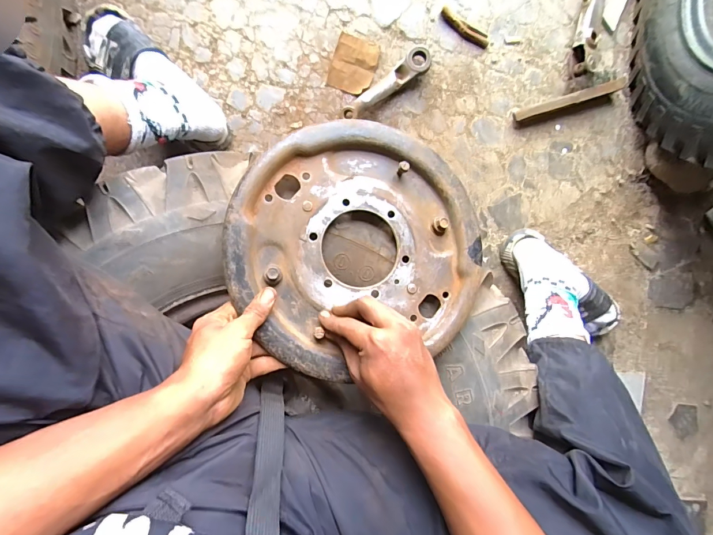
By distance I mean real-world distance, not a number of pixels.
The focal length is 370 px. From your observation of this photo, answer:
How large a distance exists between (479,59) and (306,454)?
0.705 metres

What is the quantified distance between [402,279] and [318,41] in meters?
0.467

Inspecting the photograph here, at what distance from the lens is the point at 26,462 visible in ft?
0.783

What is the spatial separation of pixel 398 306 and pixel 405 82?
42.3 cm

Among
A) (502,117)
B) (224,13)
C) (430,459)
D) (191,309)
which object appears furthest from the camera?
(502,117)

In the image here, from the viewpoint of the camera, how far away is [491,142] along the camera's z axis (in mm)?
684

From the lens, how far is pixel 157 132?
0.470 m

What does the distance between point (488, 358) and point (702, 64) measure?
0.585 m

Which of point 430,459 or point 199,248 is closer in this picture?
point 430,459

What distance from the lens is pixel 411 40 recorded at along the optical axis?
65.5 cm

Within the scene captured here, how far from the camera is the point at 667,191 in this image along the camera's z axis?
0.740 metres

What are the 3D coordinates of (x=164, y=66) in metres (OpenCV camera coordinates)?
(-0.280, -0.293, 0.534)

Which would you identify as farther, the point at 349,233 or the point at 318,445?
the point at 349,233

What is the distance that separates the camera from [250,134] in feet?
2.059

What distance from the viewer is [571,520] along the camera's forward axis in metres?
0.358

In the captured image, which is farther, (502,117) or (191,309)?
(502,117)

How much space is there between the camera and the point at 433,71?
0.669 meters

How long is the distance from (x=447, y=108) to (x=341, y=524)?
655 mm

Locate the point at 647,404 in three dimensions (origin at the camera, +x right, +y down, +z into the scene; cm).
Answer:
(59.0, 27.9, 74.3)

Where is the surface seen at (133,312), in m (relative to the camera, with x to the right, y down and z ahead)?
(-0.204, 0.041, 0.336)

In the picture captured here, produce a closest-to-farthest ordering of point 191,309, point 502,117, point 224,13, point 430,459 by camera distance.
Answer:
point 430,459 → point 191,309 → point 224,13 → point 502,117

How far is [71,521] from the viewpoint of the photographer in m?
0.253

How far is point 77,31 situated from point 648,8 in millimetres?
976
